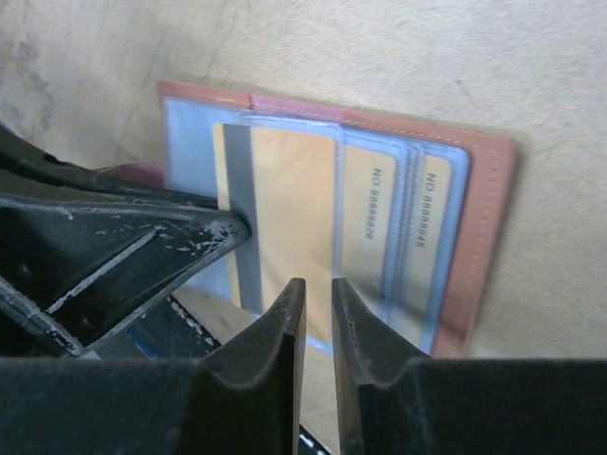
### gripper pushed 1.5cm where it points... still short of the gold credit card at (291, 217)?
yes

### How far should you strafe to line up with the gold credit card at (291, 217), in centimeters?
left 1.1cm

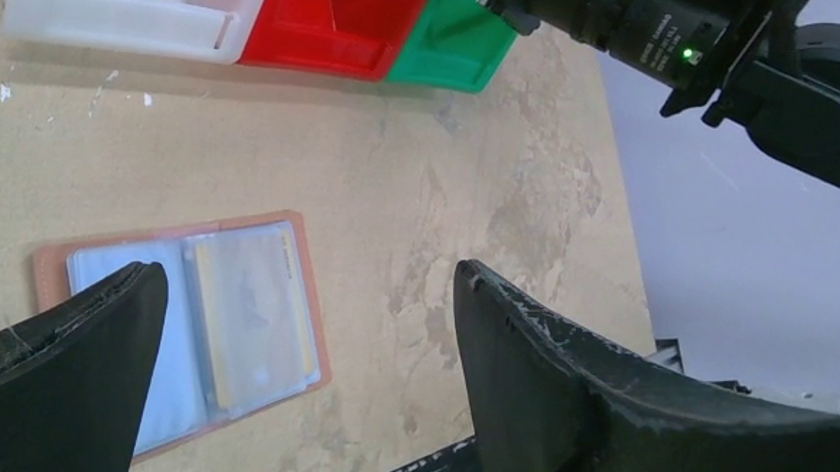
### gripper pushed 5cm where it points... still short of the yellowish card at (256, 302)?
yes

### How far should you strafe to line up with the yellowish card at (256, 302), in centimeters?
left 3.7cm

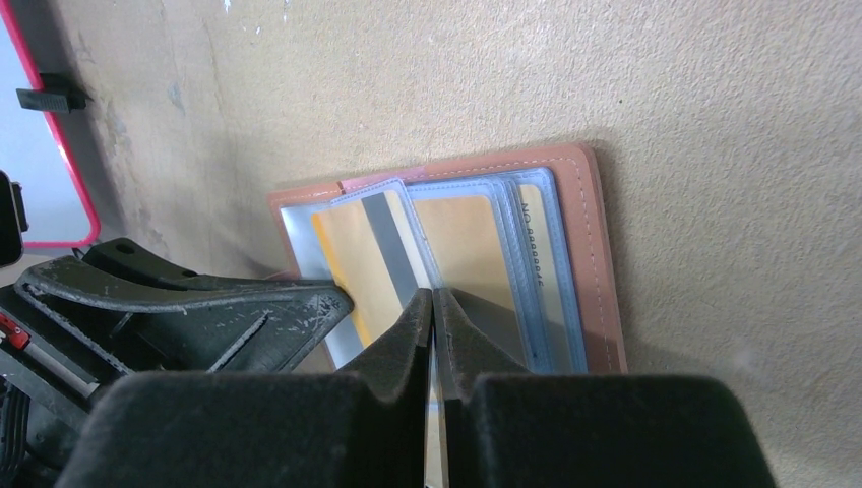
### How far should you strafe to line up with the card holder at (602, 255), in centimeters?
right 4.3cm

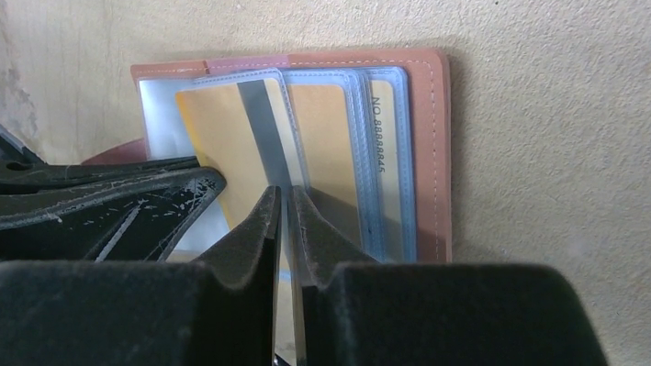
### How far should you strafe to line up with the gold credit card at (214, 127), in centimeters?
left 3.0cm

